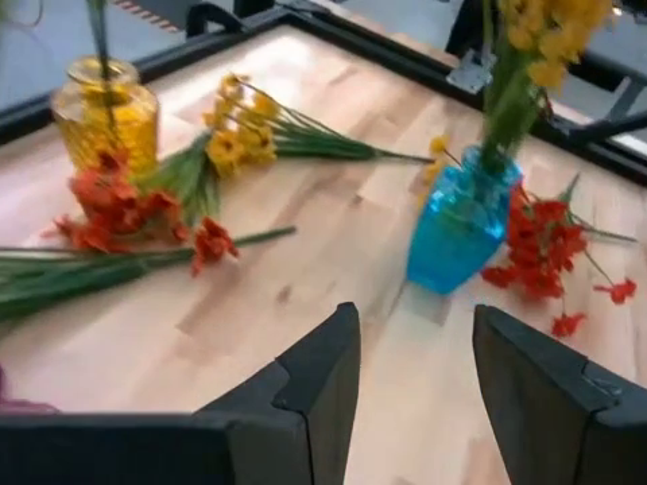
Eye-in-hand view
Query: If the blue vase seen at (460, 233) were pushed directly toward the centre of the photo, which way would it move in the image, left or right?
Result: Left
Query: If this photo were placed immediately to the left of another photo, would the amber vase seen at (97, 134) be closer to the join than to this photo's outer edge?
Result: No
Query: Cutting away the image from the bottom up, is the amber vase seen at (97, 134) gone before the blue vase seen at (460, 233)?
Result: No
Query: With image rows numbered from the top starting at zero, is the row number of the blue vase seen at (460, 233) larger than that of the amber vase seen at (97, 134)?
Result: Yes
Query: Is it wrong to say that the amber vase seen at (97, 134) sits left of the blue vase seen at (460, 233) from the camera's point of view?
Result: No
